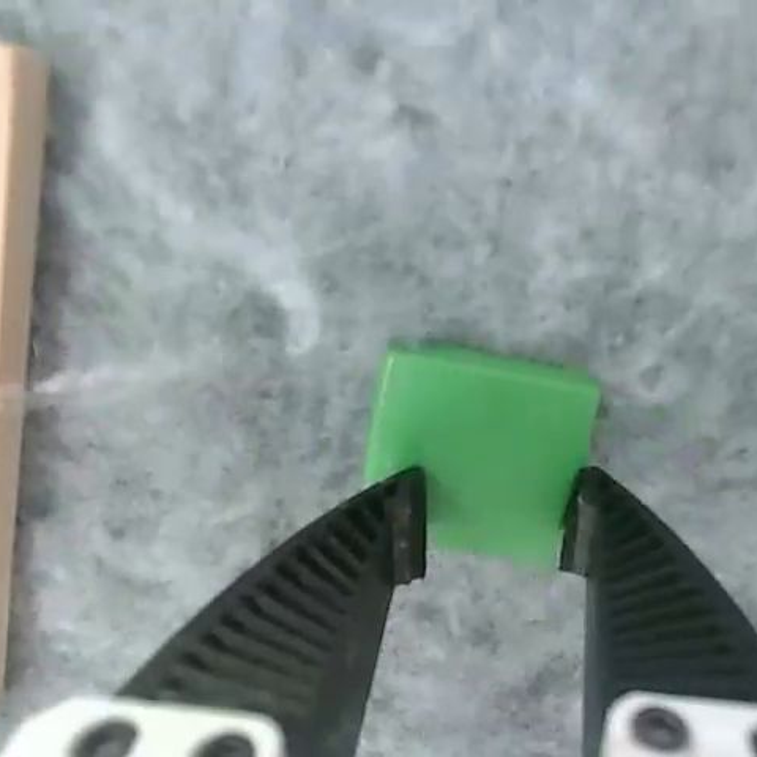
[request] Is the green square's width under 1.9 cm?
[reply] no
